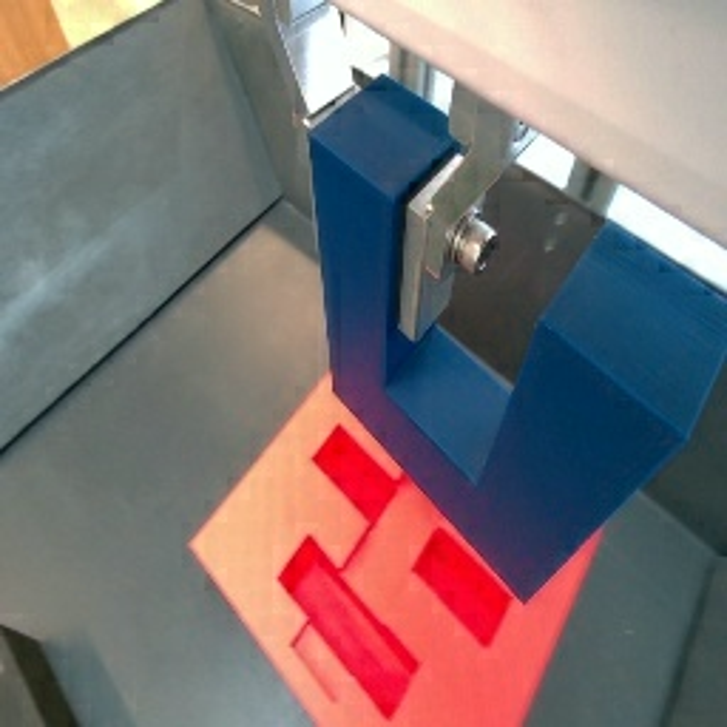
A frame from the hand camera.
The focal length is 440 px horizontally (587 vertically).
Question: depth from camera for the surface at column 299, row 688
Measure in m. Reply in plain English.
Answer: In this image, the depth of the surface at column 299, row 688 is roughly 0.287 m.

Question: What depth would a depth sensor at the camera report for the surface at column 254, row 404, in m? Reply in plain English.
Answer: The surface at column 254, row 404 lies at roughly 0.443 m from the camera.

Question: Ranking the surface at column 282, row 489 and the surface at column 657, row 305 by distance from the camera, which comes out farther? Reply in plain English.
Answer: Between the surface at column 282, row 489 and the surface at column 657, row 305, the object deeper in the scene is the surface at column 282, row 489.

Question: How far does the camera sit from the surface at column 117, row 248, in m? Reply in plain English.
Answer: In camera coordinates, the surface at column 117, row 248 has a depth of 0.475 m.

Question: Compute the norm of the vector from the surface at column 154, row 168 to the surface at column 282, row 489. Measure in m. Reply in plain English.
Answer: The surface at column 154, row 168 and the surface at column 282, row 489 sit about 0.328 m from each other.

